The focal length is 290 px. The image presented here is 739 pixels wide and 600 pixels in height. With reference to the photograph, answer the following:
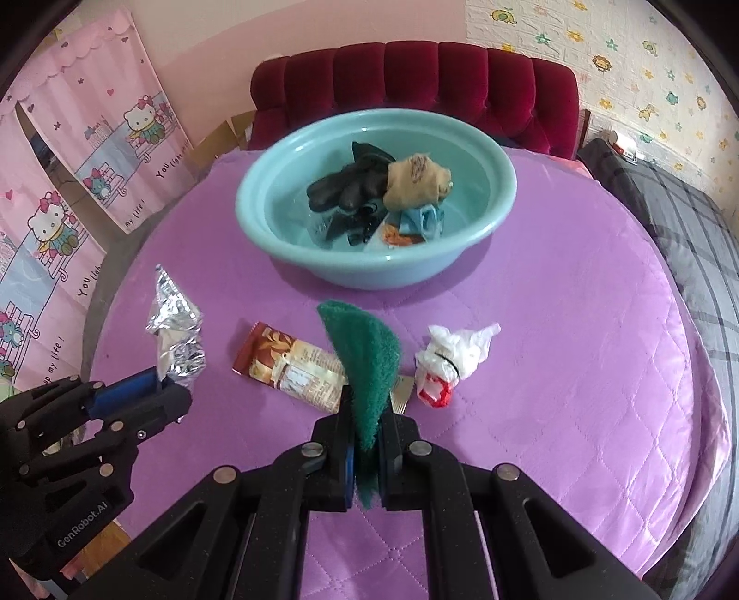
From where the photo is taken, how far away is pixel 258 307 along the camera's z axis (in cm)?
28.7

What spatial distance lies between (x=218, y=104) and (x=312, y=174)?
1.238 m

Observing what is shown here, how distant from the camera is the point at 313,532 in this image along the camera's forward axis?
0.181m

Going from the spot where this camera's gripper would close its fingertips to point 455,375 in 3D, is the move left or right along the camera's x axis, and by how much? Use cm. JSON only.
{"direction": "right", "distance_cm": 6.5}

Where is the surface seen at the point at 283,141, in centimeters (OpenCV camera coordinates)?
(-9.7, -21.5, 28.3)

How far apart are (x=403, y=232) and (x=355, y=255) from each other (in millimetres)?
119

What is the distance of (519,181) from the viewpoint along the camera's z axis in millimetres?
324

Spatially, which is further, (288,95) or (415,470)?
(288,95)

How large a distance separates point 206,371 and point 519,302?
0.321 m

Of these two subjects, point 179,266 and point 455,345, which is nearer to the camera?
point 455,345

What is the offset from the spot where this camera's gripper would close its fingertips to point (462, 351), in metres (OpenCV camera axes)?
(0.068, -0.014, 0.063)

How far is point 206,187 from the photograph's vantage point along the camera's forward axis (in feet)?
1.373

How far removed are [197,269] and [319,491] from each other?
0.354 meters

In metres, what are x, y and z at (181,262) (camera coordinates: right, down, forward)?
(-0.260, -0.082, 0.338)

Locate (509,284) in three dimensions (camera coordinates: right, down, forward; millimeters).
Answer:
(144, -36, 255)

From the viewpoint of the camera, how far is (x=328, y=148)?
315 mm

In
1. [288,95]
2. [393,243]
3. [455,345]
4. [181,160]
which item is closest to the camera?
[455,345]

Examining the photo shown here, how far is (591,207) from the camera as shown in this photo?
0.920ft

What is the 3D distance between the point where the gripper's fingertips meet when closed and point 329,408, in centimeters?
9.9

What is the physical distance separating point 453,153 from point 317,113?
0.835 m

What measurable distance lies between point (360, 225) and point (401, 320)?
0.394 feet

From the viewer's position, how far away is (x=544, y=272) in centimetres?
25.2

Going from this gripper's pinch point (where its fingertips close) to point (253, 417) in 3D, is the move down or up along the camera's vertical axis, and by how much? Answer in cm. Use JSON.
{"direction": "down", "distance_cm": 5.2}

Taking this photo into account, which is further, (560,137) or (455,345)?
(560,137)

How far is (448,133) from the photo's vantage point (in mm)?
272

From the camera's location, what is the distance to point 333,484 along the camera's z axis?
67 mm

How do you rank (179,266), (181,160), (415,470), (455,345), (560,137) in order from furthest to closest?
(181,160) > (560,137) > (179,266) > (455,345) > (415,470)
